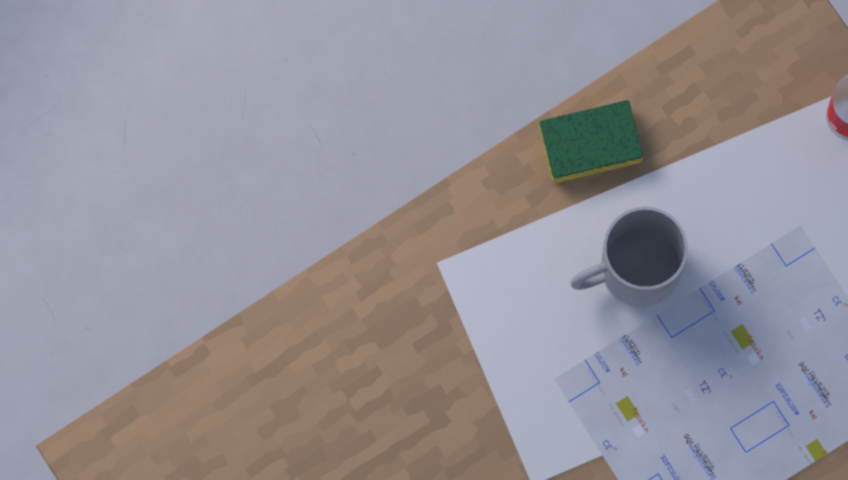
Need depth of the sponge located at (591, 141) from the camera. The depth is 3.03 meters.
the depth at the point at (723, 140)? It's roughly 3.06 meters from the lens.
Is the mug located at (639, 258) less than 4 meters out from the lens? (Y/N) Y.
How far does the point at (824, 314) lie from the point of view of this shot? 3.02 meters, roughly.
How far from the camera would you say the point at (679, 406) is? 3.01 meters or so.
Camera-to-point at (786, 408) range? Approximately 3.00 meters.
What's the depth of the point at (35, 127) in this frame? It's roughly 3.77 meters from the lens.
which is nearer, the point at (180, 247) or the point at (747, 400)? That would be the point at (747, 400).
